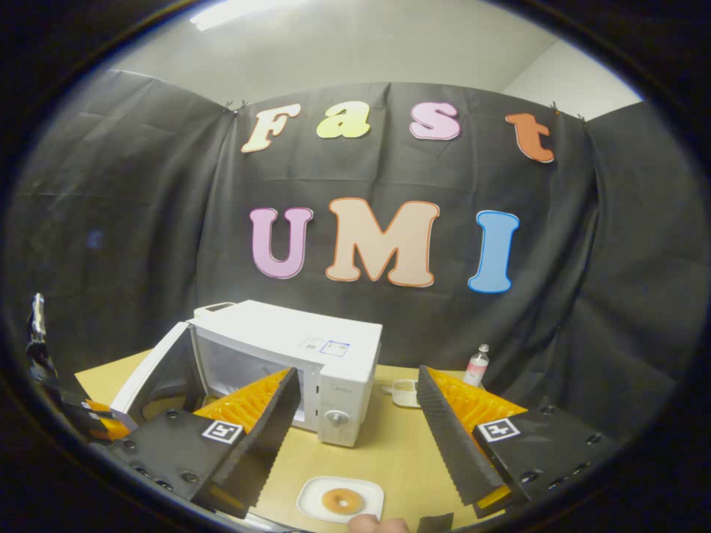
Estimate how far from the lens the microwave near column 299, row 348 is. Use a full sentence.
The microwave near column 299, row 348 has a depth from the camera of 42.9 cm.
depth from camera for the little white cup near column 405, row 392
Use a full sentence.
The distance from the camera to the little white cup near column 405, row 392 is 62.9 cm.
Measure the straight-line distance from the microwave near column 299, row 348 to the little white cup near column 405, row 392. Use a full sentence.
In the real scene, the microwave near column 299, row 348 and the little white cup near column 405, row 392 are separated by 42.4 cm, point to point.
Could you work out the distance between the spot at column 304, row 420 and the spot at column 182, row 221? Use a full sentence.
The estimated distance from the spot at column 182, row 221 to the spot at column 304, row 420 is 98.2 cm.
Depth to the spot at column 182, row 221, please. Use a full sentence.
Measured from the camera, the spot at column 182, row 221 is 82.2 cm away.
For this image, determine the depth of the spot at column 462, row 161. Use a full sentence.
The spot at column 462, row 161 appears at a camera distance of 69.2 cm.
Less than 200 cm between the lens and the spot at column 401, row 326? Return a boolean.
True
